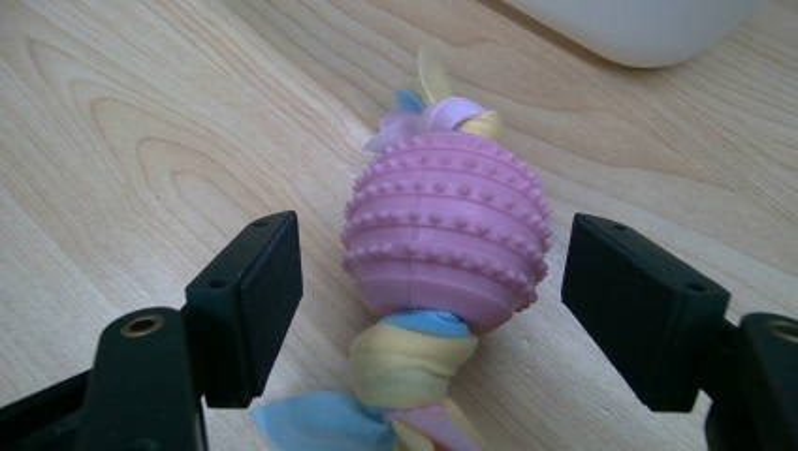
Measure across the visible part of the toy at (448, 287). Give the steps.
Physical size ≈ 3.9 cm
Edges: (345, 244), (510, 313)
Size in pixels = √((510 - 345)² + (313 - 244)²) = 179 px
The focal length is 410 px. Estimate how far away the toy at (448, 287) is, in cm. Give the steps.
Depth = focal length · physical size / size in pixels = 410 · 3.9 / 179 = 8.9 cm
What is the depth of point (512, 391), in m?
0.129
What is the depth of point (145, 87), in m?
0.168
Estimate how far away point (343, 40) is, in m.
0.175
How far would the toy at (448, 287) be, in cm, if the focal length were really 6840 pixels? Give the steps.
Depth = focal length · physical size / size in pixels = 6840 · 3.9 / 179 = 149.0 cm
